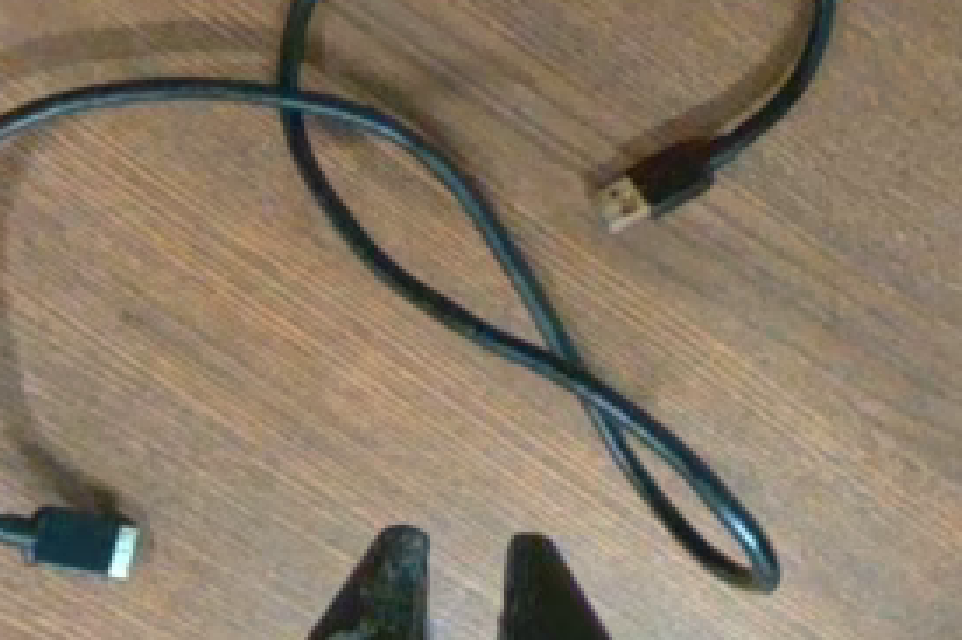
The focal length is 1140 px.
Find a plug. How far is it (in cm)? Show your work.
Position in the image: (85, 540)
Endpoints: (36, 532), (135, 552)
Size in the image = √((135 - 36)² + (552 - 532)²) = 101 px
Actual size ≈ 2.5 cm
Distance from the camera = focal length × actual size / size in the image = 1140 × 2.5 / 101 = 28.2 cm
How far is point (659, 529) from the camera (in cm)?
31.9
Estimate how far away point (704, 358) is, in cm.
31.8
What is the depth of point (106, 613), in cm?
29.8
